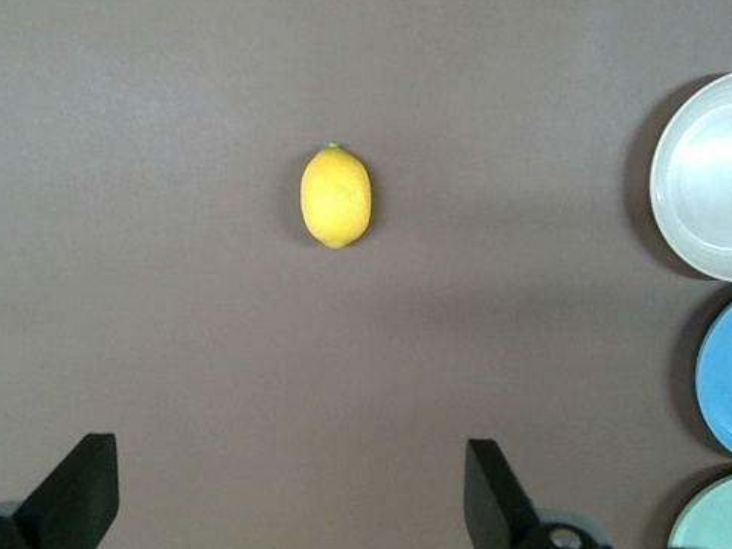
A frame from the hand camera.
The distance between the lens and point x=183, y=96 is 531 mm.
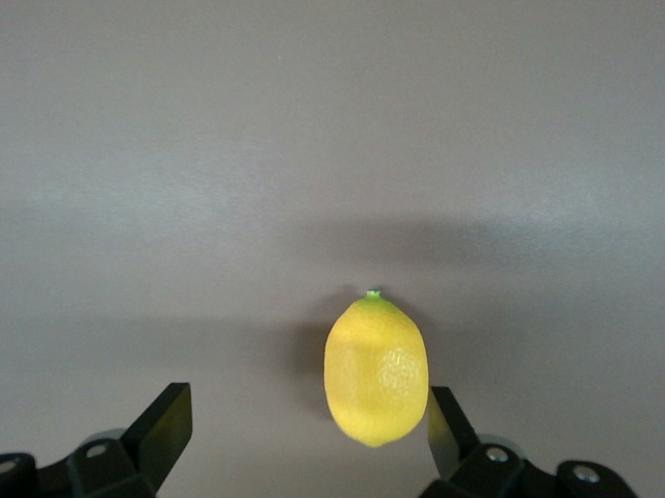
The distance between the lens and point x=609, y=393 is 285 mm.
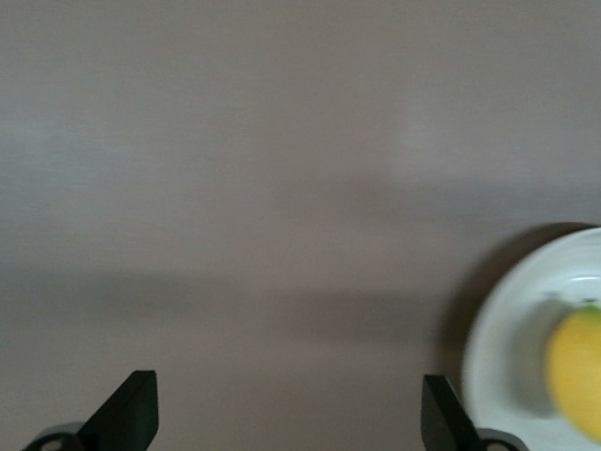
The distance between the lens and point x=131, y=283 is 298 mm.
